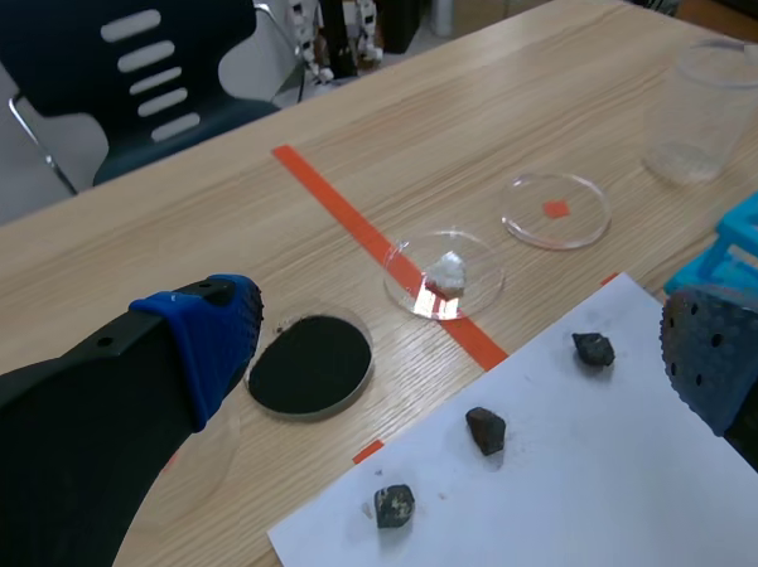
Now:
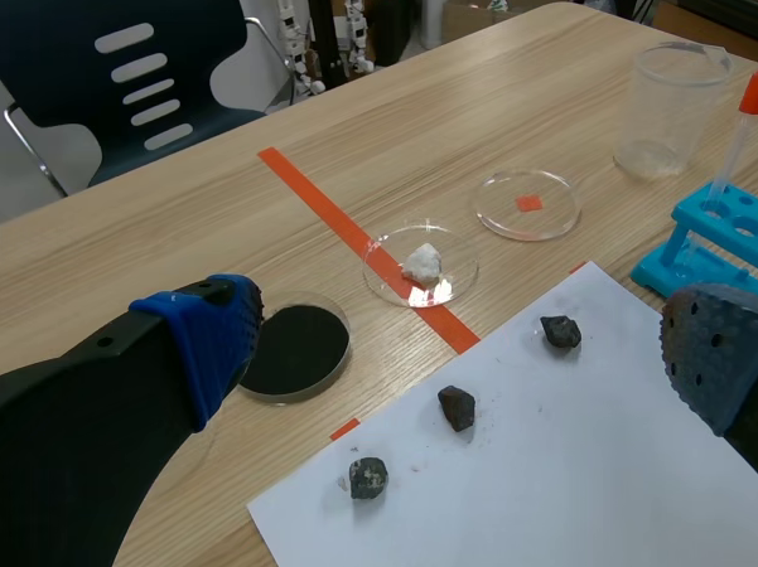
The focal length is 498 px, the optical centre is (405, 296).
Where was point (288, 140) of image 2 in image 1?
[302, 137]
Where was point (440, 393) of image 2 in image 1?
[468, 415]
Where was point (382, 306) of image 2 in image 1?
[405, 318]
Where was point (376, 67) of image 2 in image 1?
[385, 55]
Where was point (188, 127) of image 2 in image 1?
[196, 117]
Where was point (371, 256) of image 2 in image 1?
[392, 264]
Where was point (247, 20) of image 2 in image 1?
[257, 8]
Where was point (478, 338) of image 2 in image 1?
[506, 354]
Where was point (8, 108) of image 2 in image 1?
[12, 98]
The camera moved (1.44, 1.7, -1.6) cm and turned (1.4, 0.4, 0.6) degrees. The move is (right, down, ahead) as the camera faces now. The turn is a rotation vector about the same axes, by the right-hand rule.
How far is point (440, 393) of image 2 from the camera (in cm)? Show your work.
Same point in image 1: (468, 415)
Lens distortion: small
With the camera's turn undone = (468, 415) rotated by (-1.4, -0.4, -0.6) degrees = (466, 427)
Disparity in y = 427 - 393 = 34 px
Pixels from centre = 427 - 296 = 131 px
Depth = (focal length * move down - pixels from centre * move ahead) / disparity = (498 * 1.7 - 131 * (-1.6)) / 34 = (846.6 - (-209.6)) / 34 = 1056.2 / 34 = 31.1 cm
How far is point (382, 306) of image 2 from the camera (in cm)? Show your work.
Same point in image 1: (405, 318)
Lens distortion: small
With the camera's turn undone = (405, 318) rotated by (-1.4, -0.4, -0.6) degrees = (402, 330)
Disparity in y = 330 - 306 = 24 px
Pixels from centre = 330 - 296 = 34 px
Depth = (focal length * move down - pixels from centre * move ahead) / disparity = (498 * 1.7 - 34 * (-1.6)) / 24 = (846.6 - (-54.4)) / 24 = 901 / 24 = 37.5 cm
